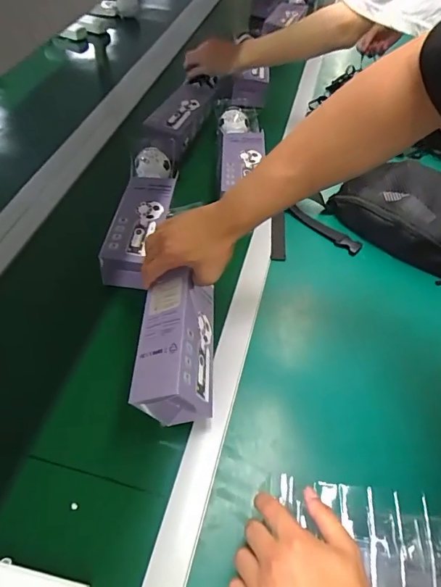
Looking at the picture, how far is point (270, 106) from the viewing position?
0.960 m

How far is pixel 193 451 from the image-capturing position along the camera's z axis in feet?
1.577

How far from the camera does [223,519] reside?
44.2 cm

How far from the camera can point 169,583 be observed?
408 mm

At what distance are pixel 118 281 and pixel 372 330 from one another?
1.298 feet

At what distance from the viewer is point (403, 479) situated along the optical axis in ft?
1.616

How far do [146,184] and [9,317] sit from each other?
294 mm

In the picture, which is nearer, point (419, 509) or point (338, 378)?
point (419, 509)

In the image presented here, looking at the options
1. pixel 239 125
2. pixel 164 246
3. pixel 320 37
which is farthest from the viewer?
pixel 239 125

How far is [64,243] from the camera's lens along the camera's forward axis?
2.230 feet

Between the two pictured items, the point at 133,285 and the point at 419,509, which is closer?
the point at 419,509

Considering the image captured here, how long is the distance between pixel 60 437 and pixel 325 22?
0.766 metres

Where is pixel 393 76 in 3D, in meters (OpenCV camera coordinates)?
(0.149, -0.187, 0.350)

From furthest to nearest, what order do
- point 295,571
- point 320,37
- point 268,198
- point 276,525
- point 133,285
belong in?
point 320,37 → point 133,285 → point 268,198 → point 276,525 → point 295,571

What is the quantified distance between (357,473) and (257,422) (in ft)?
0.441

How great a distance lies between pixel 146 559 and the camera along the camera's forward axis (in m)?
0.424

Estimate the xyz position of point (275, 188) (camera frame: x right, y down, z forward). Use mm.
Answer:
(57, -110, 425)

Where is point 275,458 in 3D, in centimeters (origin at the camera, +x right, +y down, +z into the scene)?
(6.5, 19.7, 48.6)

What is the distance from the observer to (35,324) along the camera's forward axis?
0.612 m

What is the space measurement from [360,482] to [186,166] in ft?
2.046

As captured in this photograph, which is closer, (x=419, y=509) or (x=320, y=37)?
(x=419, y=509)

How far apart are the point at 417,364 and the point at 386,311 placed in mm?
92

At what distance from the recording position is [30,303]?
614 millimetres
